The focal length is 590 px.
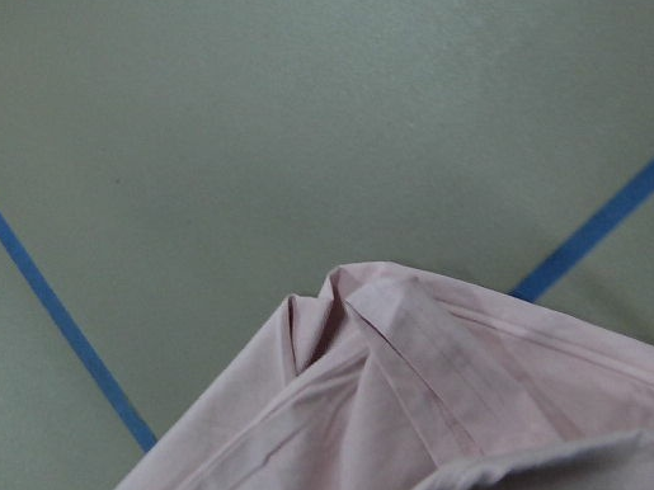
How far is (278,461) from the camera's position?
27.5 centimetres

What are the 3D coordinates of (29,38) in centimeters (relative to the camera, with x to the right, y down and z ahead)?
(-17.6, -12.3, 35.4)

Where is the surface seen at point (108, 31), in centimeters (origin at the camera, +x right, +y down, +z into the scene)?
(-12.3, -12.1, 33.4)

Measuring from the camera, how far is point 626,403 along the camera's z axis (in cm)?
23.1

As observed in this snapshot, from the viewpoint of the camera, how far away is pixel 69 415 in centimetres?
31.9

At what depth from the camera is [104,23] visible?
13.23 inches

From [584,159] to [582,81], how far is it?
3.4 cm

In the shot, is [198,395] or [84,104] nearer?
[198,395]

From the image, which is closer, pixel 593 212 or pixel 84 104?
pixel 593 212

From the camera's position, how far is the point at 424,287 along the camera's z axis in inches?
10.17

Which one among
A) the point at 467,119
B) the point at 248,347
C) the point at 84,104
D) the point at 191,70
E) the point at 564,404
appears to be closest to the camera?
the point at 564,404

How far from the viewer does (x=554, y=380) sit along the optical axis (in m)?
0.24

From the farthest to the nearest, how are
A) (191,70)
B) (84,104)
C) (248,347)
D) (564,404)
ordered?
(84,104) → (191,70) → (248,347) → (564,404)

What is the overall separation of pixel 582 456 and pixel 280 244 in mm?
159

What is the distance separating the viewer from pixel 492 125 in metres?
0.26

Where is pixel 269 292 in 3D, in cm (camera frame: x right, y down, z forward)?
(-2.8, 2.3, 28.6)

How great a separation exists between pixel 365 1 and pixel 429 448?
209 mm

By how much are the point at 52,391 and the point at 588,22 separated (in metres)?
0.32

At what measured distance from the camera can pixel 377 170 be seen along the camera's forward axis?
10.63 inches

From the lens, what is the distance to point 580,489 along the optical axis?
0.640 ft

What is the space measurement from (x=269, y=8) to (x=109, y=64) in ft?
0.33

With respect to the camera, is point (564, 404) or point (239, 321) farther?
point (239, 321)

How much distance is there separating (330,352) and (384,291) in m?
0.04
